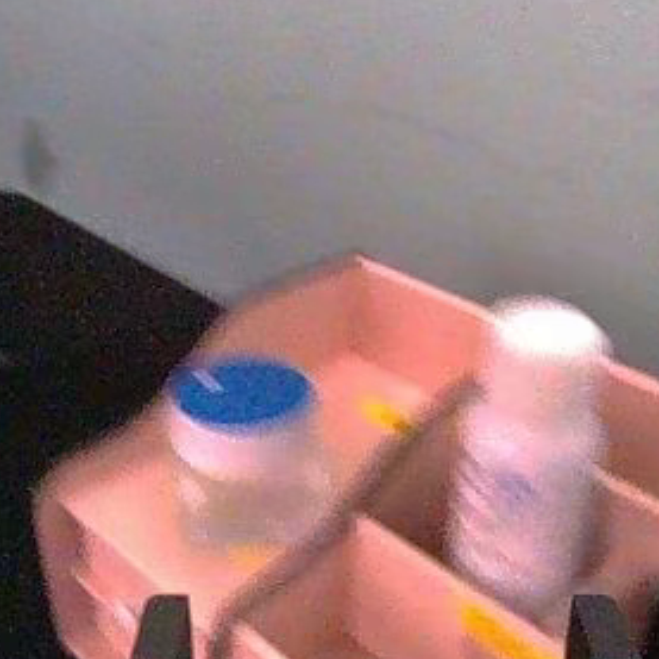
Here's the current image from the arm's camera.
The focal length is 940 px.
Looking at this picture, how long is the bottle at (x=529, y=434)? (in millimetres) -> Around 103 mm long.
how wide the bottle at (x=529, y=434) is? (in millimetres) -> Best guess: 42 mm.
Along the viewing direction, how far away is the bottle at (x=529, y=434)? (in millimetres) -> 285 mm, roughly.
